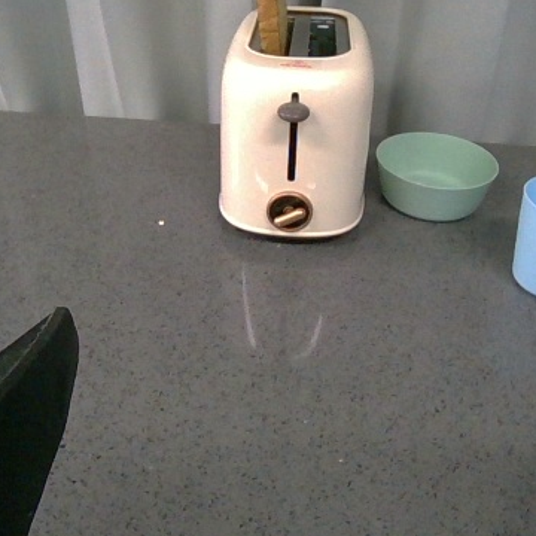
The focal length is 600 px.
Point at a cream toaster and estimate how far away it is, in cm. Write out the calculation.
Location: (294, 109)
Edges: (222, 120), (370, 125)
Size in pixels = sqrt((370 - 222)**2 + (125 - 120)**2) = 148 px
Real size ~ 12.1 cm
Depth = focal length * real size / size in pixels = 600 * 12.1 / 148 = 49.1 cm
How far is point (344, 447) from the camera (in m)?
0.359
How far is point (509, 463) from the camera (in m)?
0.349
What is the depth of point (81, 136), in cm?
75.2
